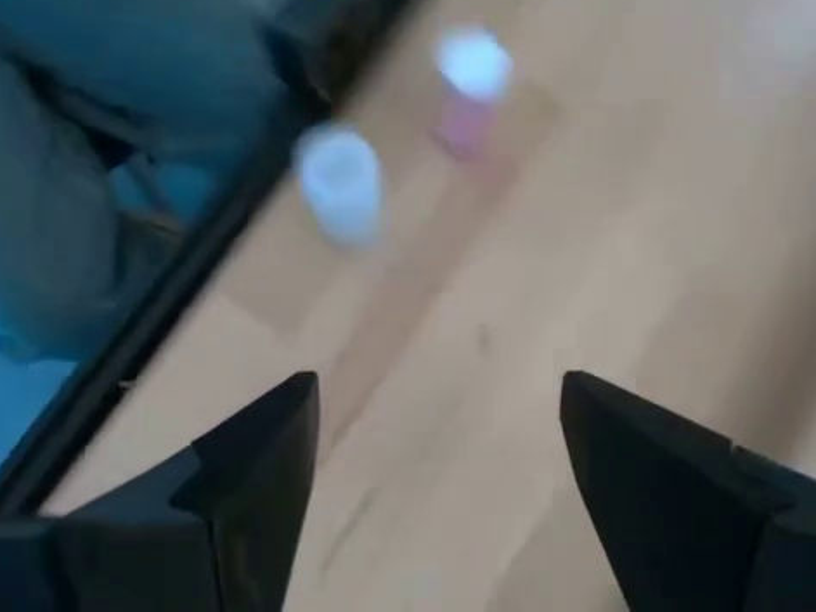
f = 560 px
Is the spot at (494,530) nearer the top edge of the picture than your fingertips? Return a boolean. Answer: false
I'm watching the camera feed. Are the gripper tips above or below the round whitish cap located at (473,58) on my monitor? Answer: below
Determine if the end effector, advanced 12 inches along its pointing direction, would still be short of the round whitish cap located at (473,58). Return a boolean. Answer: false
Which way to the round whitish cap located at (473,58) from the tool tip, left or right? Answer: right
